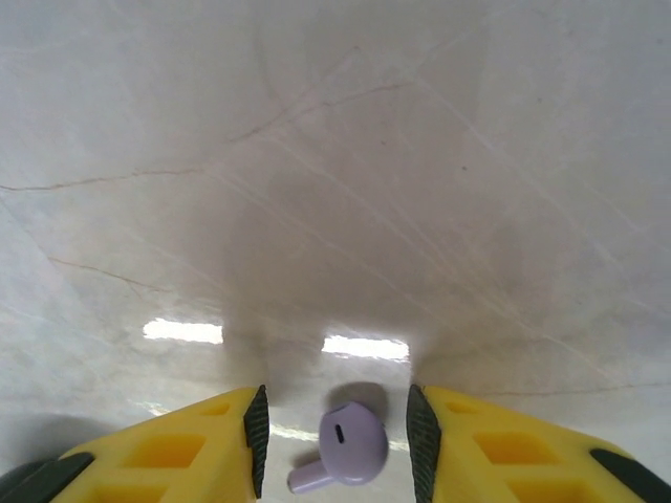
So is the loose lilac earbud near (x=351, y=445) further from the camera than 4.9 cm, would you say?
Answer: yes
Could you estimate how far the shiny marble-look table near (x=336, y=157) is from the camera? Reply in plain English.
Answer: The shiny marble-look table near (x=336, y=157) appears at a camera distance of 7.3 cm.
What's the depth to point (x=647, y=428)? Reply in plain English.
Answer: The distance from the camera to point (x=647, y=428) is 8.8 cm.
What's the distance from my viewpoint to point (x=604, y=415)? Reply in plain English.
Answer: The estimated depth of point (x=604, y=415) from the camera is 8.8 cm.
